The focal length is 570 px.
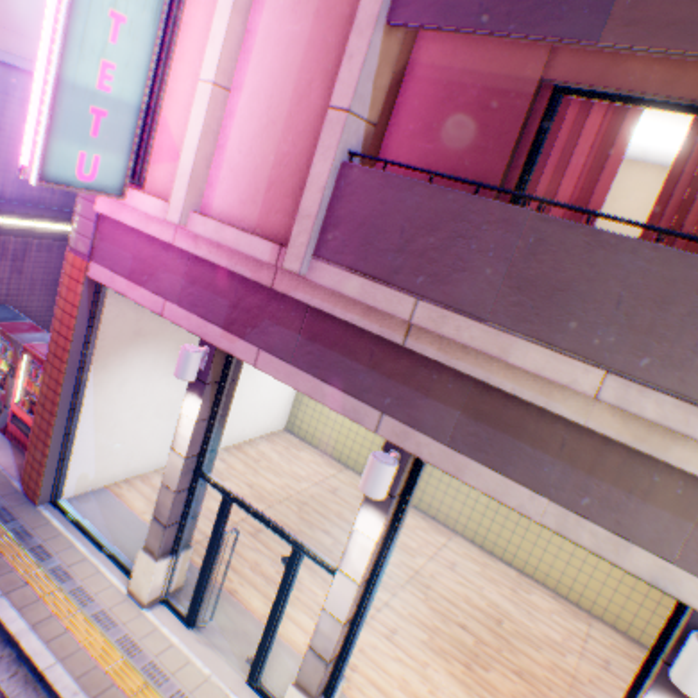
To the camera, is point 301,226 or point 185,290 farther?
point 185,290

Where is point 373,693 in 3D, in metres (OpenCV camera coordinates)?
(0.28, 4.96, 8.60)

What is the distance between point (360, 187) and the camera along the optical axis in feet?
19.6

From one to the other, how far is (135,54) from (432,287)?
15.5ft

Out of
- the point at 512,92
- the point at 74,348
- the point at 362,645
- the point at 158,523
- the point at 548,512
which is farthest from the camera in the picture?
the point at 362,645

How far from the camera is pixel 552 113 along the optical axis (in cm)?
658

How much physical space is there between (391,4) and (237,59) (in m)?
2.10

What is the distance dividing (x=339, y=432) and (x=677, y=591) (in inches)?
413

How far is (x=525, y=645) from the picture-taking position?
11.0 meters

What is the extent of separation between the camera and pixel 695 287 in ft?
15.6

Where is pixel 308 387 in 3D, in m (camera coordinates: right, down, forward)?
(-0.50, 0.44, 6.70)

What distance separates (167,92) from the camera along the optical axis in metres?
7.38

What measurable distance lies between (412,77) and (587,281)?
354cm

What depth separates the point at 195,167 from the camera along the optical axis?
6885mm

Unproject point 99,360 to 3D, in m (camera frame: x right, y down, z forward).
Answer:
(-4.32, 0.20, 9.37)

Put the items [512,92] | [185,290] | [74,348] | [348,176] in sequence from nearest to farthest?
[348,176] < [512,92] < [185,290] < [74,348]

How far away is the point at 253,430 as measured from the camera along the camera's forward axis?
14.8 metres

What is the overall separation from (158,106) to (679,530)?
743 cm

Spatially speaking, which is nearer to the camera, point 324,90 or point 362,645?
point 324,90

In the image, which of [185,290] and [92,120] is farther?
[185,290]

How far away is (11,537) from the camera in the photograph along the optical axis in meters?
8.57

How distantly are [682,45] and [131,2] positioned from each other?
5.68 metres

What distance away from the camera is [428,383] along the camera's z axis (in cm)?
602
